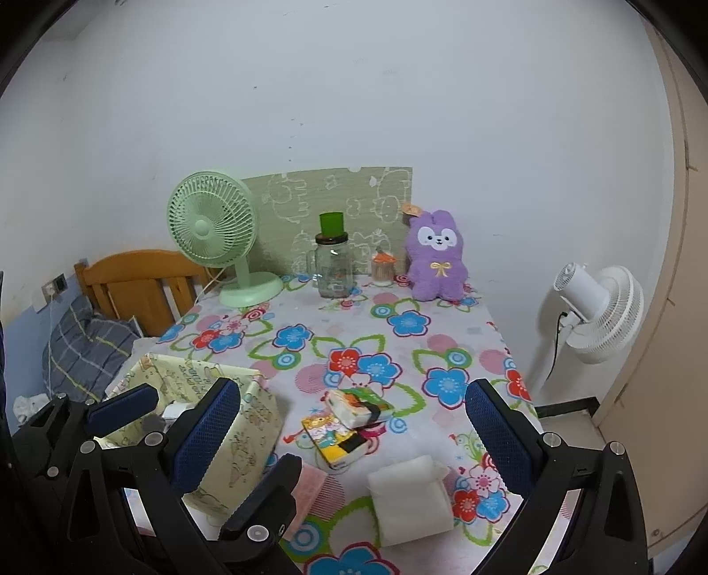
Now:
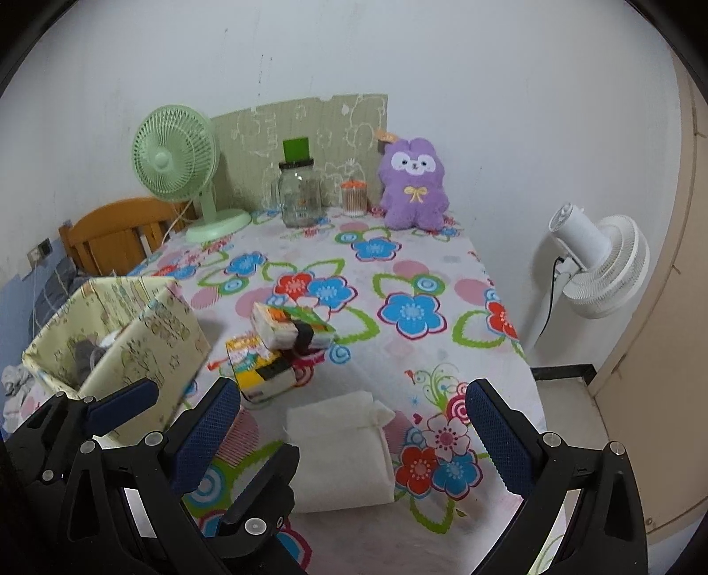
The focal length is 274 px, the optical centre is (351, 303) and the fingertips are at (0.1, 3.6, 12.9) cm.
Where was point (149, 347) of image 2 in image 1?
[248, 435]
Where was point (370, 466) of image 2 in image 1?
[436, 507]
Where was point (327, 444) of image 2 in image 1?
[403, 496]
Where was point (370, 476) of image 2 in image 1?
[437, 514]
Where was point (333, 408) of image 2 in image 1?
[404, 469]
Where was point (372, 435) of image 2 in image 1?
[436, 486]
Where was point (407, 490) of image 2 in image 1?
[460, 520]
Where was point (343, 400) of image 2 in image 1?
[411, 464]
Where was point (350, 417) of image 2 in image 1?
[418, 475]
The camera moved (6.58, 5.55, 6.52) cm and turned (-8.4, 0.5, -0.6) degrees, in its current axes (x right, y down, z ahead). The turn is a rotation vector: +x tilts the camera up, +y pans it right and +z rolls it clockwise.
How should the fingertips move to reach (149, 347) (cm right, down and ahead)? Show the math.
Match in image 1: (248, 435)
Lens distortion: too large to triangulate
Depth ≈ 18.1 cm
Right of the camera ≈ -17.0 cm
Down from the camera ≈ 3.8 cm
From the fingertips = (right, down, depth) - fingertips = (-17.0, 3.8, 18.1) - (0.1, 3.6, 12.9) = (-17.1, 0.2, 5.2) cm
If I closed now, would that point be between the fingertips? no
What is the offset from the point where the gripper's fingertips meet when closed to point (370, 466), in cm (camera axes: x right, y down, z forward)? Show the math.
Match in image 1: (436, 507)
Lens distortion: too large to triangulate
Depth ≈ 15.9 cm
Right of the camera ≈ 1.2 cm
Down from the camera ≈ 10.9 cm
From the fingertips = (right, down, depth) - fingertips = (1.2, 10.9, 15.9) - (0.1, 3.6, 12.9) = (1.1, 7.3, 3.0) cm
If I closed now, would that point be between the fingertips? no
